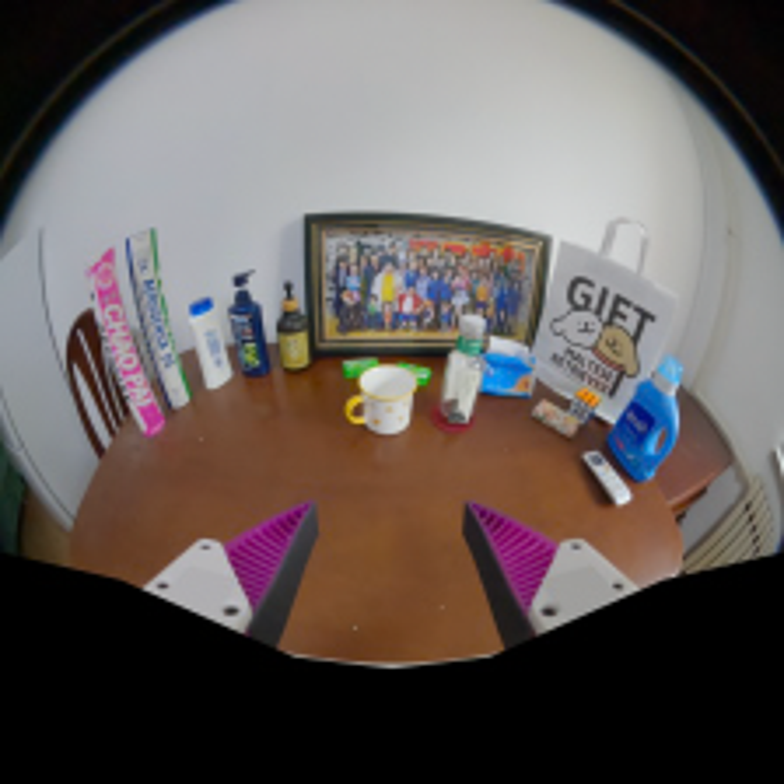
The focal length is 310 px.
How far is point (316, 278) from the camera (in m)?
0.64
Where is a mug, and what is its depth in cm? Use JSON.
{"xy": [393, 411], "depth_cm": 50.0}
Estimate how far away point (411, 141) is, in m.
0.53
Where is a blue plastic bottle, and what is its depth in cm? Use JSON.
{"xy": [642, 439], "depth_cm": 42.4}
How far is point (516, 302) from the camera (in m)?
0.73
